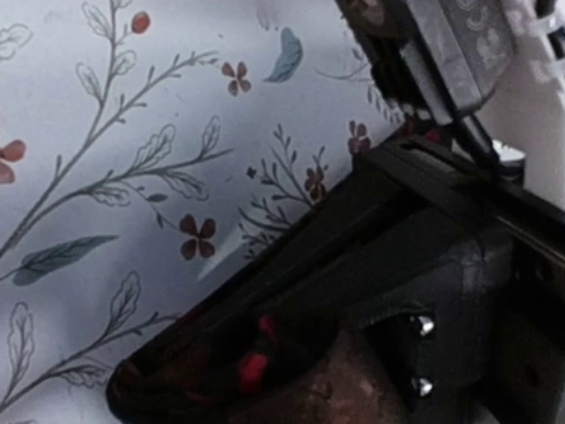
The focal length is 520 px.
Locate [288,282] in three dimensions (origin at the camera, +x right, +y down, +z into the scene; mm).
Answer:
(1, 17, 126)

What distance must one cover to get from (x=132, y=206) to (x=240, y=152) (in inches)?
1.72

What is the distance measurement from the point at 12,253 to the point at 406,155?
11.5 centimetres

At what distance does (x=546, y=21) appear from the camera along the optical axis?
3.63 inches

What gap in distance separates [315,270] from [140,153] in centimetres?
5.7

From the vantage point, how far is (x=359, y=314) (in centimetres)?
11.0

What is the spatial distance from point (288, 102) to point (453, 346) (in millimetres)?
105

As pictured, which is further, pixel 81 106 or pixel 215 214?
pixel 215 214

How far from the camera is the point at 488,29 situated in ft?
0.311

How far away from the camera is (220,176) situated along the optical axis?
15.7 cm

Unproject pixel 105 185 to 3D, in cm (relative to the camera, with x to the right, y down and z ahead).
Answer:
(-4.6, -0.7, 12.8)

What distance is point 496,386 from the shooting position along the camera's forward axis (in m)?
0.123

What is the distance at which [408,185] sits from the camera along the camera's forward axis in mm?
134

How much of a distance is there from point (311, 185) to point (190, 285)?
6.4 centimetres

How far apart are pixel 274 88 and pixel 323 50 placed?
0.121 feet

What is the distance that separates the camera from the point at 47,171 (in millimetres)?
117

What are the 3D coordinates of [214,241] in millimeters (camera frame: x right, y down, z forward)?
(-20, 9, 153)

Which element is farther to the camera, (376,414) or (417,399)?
(417,399)

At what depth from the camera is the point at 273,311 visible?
0.118 metres

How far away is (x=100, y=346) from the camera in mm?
123

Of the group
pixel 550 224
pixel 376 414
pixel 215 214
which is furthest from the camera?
pixel 215 214

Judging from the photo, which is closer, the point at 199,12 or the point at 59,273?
the point at 59,273

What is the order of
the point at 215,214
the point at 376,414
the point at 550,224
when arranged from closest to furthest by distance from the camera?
the point at 376,414 < the point at 550,224 < the point at 215,214
